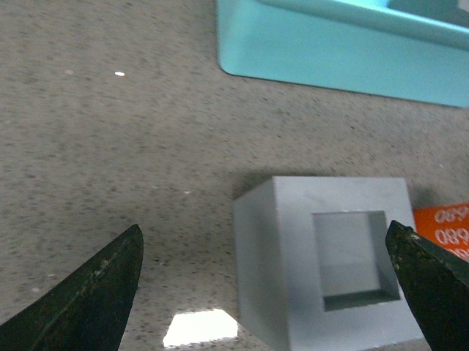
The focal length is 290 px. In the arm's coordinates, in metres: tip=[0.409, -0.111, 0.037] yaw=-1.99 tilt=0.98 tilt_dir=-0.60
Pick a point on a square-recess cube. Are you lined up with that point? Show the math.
Square-recess cube: pixel (319, 289)
Going straight down, the gripper lands at: (201, 271)
Gap right in the image ≈ 0.046 m
Gap up in the image ≈ -0.015 m
Image right, in the arm's axes = (cos(yaw), sin(yaw)) = (cos(-1.99), sin(-1.99)) = (-0.407, -0.913)
Image up, in the arm's axes = (-sin(yaw), cos(yaw)) = (0.913, -0.407)
Move = gap right * image right + gap up * image up = 0.046 * (-0.407, -0.913) + (-0.015) * (0.913, -0.407) = (-0.032, -0.036) m
New position = tip + move = (0.409, -0.111) + (-0.032, -0.036) = (0.377, -0.147) m
Length of the move = sqrt((-0.032)^2 + (-0.036)^2) = 0.048 m
Lined up (within 0.02 m)? 0.048 >= 0.02, so no
